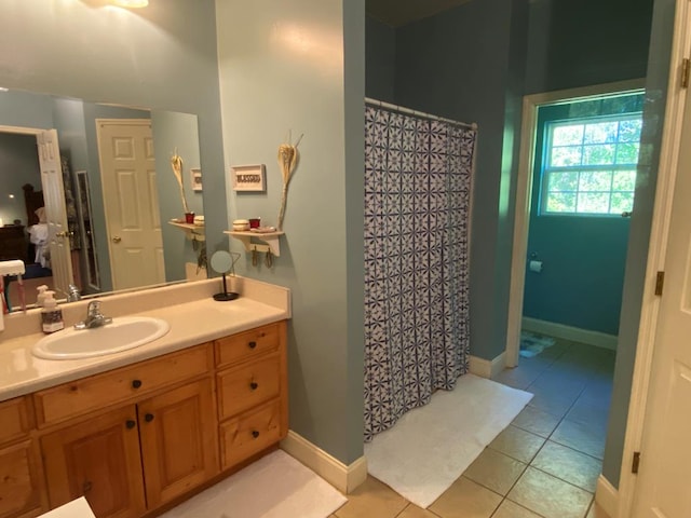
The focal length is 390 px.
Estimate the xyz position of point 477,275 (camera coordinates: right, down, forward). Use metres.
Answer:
(1.03, 0.13, 3.03)

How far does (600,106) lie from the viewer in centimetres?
344

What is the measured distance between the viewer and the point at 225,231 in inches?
85.4

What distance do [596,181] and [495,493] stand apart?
2.98 m

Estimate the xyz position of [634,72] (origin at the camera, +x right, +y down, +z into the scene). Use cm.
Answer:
(198, -128, 266)

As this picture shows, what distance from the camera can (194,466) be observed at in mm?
1747

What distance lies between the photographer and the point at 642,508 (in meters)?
1.53

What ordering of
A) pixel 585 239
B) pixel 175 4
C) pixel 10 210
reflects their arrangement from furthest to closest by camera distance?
pixel 585 239 → pixel 175 4 → pixel 10 210

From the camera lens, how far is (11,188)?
166 cm

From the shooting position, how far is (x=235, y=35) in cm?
205

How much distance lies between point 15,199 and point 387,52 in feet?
9.19

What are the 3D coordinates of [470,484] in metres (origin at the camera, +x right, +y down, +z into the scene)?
(0.63, 1.13, 1.95)

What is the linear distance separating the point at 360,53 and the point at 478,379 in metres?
2.47

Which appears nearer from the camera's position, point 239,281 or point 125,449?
point 125,449

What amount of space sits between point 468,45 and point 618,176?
1.85 metres

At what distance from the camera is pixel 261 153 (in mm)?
2035

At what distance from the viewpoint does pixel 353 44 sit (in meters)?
1.64

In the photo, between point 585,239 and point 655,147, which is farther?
point 585,239

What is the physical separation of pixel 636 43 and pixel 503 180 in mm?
1229

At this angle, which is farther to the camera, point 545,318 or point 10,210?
point 545,318

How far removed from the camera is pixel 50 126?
1.72 metres

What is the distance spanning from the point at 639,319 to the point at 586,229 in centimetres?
239

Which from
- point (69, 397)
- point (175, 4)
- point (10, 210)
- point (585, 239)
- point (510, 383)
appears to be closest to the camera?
point (69, 397)
